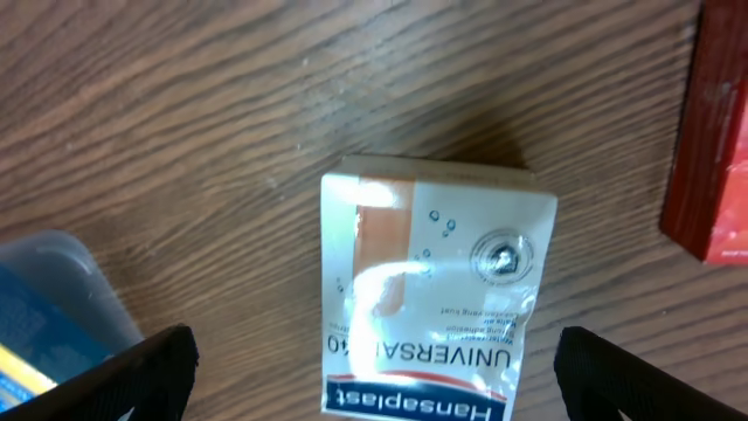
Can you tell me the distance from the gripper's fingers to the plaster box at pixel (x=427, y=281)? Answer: Approx. 4.3 centimeters
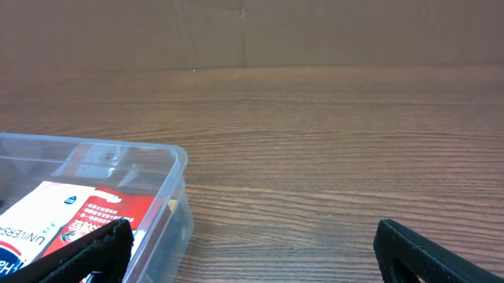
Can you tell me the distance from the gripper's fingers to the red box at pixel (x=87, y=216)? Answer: Approx. 21.6 centimeters
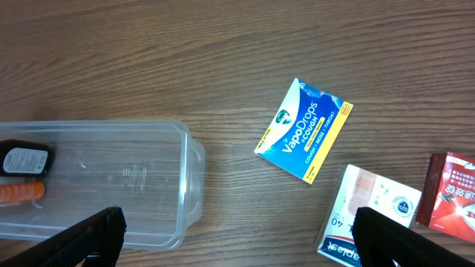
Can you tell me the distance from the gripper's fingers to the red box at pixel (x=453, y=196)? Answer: Approx. 29.1 centimeters
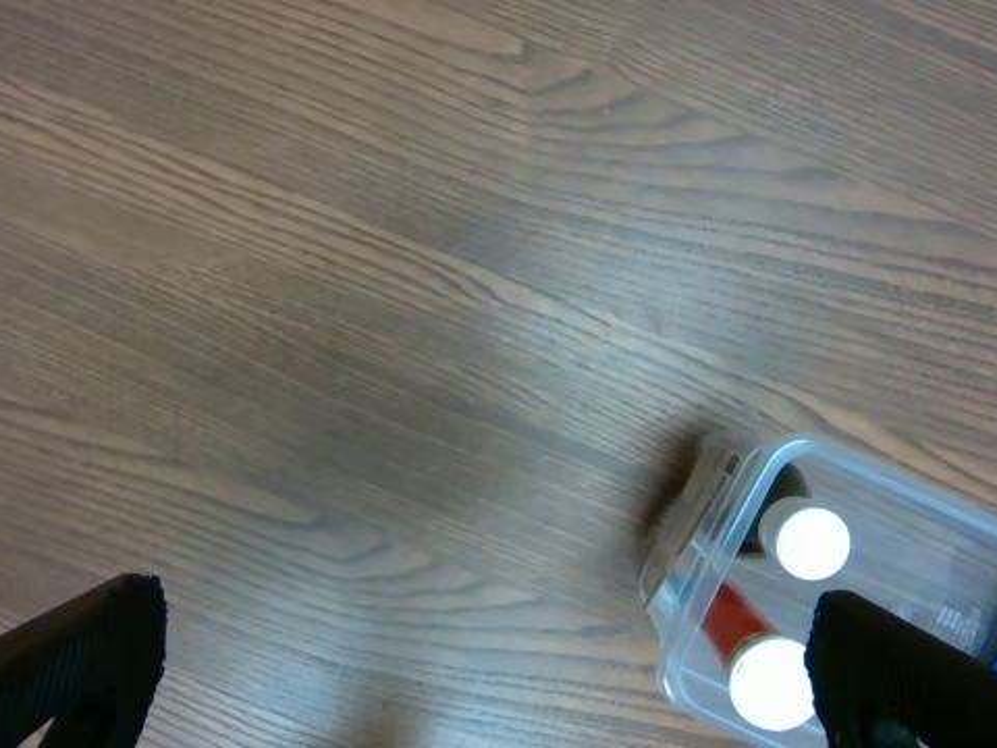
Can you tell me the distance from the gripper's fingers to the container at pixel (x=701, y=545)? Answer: Approx. 23.2 centimeters
